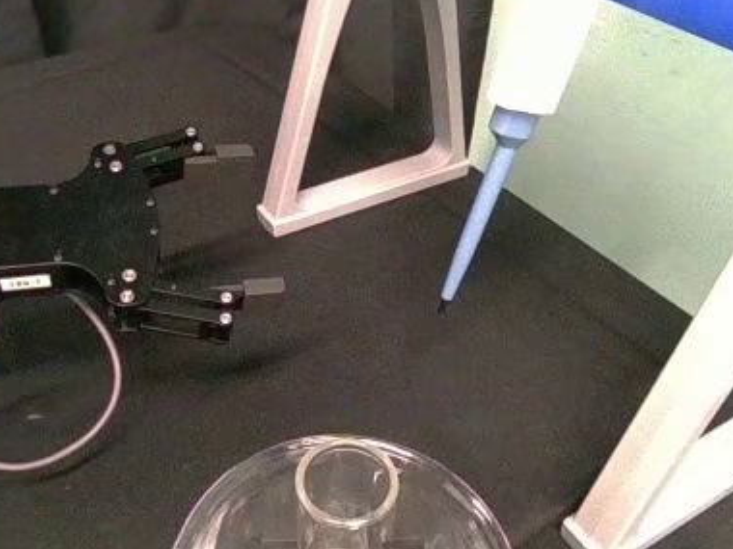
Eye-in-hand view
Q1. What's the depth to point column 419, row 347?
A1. 44.1 cm

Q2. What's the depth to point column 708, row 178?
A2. 76.3 cm

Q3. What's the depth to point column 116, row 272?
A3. 31.2 cm

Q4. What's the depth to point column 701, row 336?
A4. 28.6 cm

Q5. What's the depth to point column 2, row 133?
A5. 58.7 cm

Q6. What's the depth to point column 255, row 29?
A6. 76.1 cm

